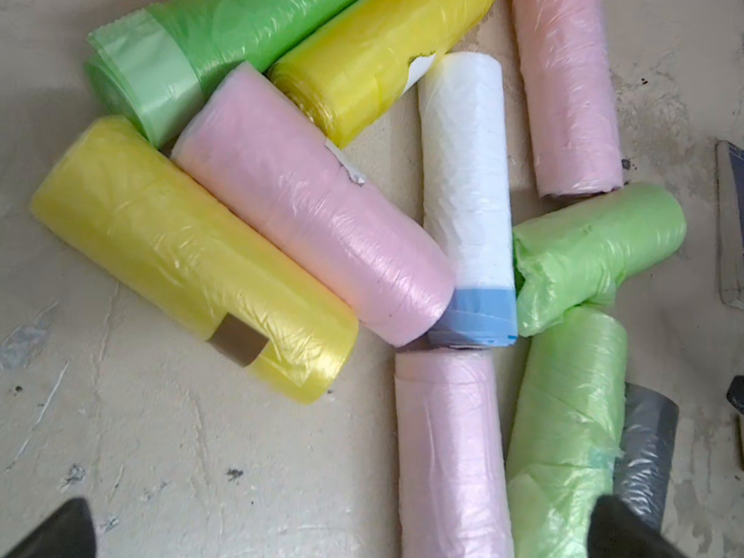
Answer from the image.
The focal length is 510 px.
Toward the white roll at x=461, y=88, the bright green roll at x=571, y=389 must move in the image in this vertical direction: up.
With respect to the fingertips, the bright green roll at x=571, y=389 shows up on the right side of the frame.
As seen in the photo, from the white roll at x=461, y=88 the gripper is off to the left.
